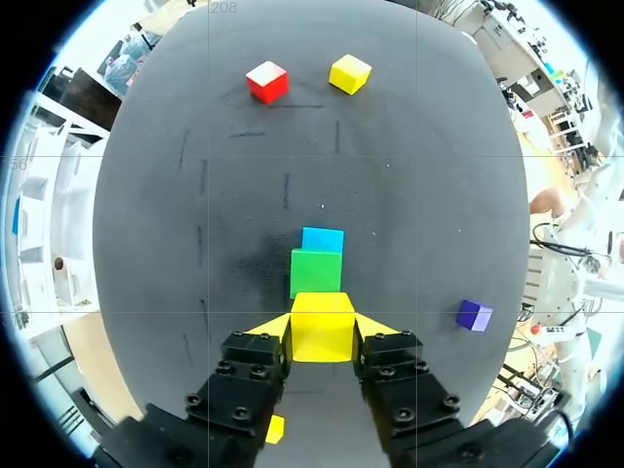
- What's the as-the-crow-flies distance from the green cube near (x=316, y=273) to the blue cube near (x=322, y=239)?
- 37 mm.
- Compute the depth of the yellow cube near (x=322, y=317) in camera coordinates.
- 92 mm.
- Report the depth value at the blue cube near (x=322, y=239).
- 151 mm.
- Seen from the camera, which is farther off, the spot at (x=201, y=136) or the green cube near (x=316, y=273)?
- The spot at (x=201, y=136).
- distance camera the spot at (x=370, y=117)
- 183 mm.
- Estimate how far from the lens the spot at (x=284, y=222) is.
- 177 mm.
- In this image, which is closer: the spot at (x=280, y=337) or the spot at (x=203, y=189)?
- The spot at (x=280, y=337).
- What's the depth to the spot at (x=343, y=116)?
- 180 mm.
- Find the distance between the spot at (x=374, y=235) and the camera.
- 184 mm.
